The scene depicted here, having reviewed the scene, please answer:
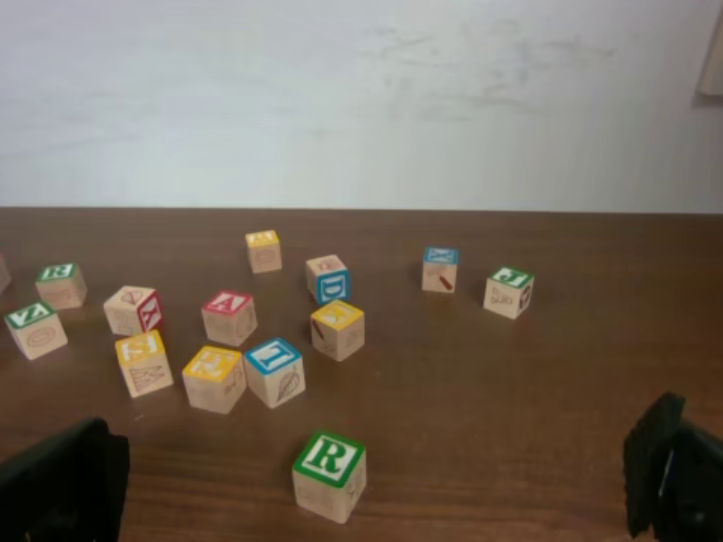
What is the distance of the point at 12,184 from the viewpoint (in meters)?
0.652

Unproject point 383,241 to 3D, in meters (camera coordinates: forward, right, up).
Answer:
(0.551, 0.024, 0.033)

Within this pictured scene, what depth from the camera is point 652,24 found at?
505 millimetres

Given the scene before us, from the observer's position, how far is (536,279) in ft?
1.564

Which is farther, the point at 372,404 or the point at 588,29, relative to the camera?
the point at 588,29

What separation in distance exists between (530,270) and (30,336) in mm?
447

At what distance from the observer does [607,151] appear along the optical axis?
0.575 meters

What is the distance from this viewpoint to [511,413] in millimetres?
327

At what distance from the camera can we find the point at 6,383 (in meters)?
0.358

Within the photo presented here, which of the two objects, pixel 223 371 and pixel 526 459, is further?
pixel 223 371

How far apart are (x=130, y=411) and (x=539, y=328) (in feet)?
1.047

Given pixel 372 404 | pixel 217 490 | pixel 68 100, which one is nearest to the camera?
pixel 217 490

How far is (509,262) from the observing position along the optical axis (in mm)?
504

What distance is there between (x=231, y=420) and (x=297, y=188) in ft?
1.204

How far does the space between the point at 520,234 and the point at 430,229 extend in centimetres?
10.3

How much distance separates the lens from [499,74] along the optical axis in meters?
0.542

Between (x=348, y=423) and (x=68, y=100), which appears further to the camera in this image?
(x=68, y=100)

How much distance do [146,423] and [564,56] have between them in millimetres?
533

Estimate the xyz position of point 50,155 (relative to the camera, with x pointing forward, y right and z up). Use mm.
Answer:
(627, -407, 151)

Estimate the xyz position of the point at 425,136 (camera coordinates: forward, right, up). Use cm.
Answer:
(58.2, 7.6, 16.0)

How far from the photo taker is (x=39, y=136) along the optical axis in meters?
0.615

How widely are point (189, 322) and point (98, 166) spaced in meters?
0.336

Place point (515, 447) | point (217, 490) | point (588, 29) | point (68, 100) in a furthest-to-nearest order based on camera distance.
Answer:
point (68, 100)
point (588, 29)
point (515, 447)
point (217, 490)
